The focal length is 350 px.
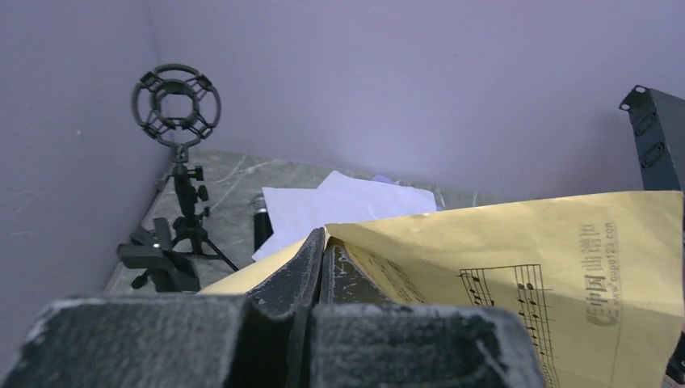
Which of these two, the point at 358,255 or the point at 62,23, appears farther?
the point at 62,23

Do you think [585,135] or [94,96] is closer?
[94,96]

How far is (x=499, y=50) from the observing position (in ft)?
1.84

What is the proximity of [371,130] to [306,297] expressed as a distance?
2.063 feet

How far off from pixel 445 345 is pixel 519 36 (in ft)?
2.09

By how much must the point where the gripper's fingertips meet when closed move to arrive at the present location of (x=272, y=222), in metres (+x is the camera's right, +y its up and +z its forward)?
(-0.108, -0.026, 0.427)

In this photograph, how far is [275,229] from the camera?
56.9 cm

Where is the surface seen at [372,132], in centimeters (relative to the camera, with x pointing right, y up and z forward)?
(6.1, 12.6, 68.6)

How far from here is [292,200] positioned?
0.61 metres

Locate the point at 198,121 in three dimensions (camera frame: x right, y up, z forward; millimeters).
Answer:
(-177, 92, 429)

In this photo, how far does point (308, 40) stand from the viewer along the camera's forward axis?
56.4 centimetres

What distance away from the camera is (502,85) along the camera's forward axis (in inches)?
23.71

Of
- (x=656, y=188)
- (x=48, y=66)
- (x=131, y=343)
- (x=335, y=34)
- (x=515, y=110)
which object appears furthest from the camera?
(x=515, y=110)

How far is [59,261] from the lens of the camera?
0.41 metres

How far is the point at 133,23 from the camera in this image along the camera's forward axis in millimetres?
504

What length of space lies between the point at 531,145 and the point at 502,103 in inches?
4.98

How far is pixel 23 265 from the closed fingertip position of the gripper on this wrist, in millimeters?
392

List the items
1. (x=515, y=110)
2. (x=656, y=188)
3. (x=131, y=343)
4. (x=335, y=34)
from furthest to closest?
1. (x=515, y=110)
2. (x=335, y=34)
3. (x=656, y=188)
4. (x=131, y=343)

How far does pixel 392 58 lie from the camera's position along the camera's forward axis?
1.902 feet

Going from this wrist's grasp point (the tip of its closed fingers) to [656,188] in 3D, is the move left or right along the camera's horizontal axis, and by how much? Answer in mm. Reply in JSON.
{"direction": "right", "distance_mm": 382}

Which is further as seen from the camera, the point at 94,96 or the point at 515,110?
the point at 515,110

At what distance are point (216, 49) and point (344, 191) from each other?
34.4 cm

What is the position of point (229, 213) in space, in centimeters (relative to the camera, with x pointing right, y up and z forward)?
(-20.0, -3.1, 62.3)

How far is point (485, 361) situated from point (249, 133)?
0.71m

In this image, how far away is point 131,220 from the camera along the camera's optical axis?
570mm

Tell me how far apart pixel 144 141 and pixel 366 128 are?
0.40m

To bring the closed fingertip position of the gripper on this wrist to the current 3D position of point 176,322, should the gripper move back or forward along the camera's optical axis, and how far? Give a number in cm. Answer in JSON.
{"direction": "back", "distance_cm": 11.7}
